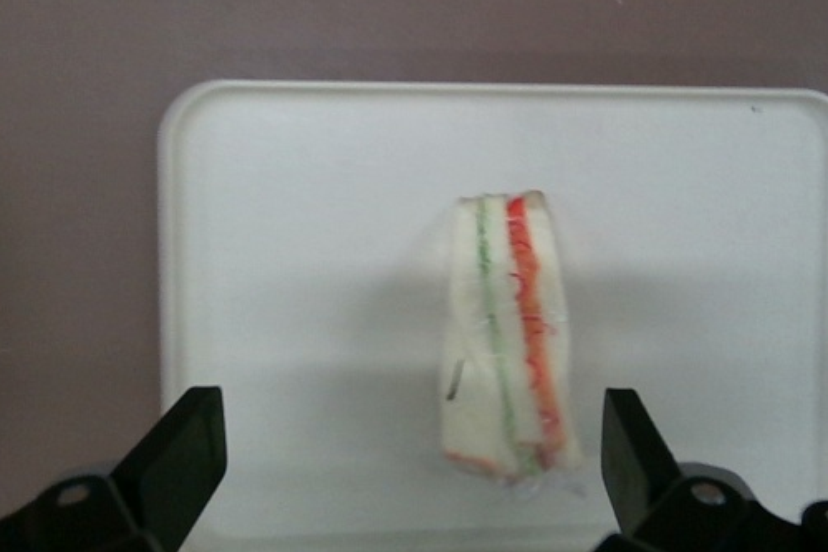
Input: What about the tray @ 702,203, within 20 cm of the jaw tips?
[a] No
[b] Yes
Output: a
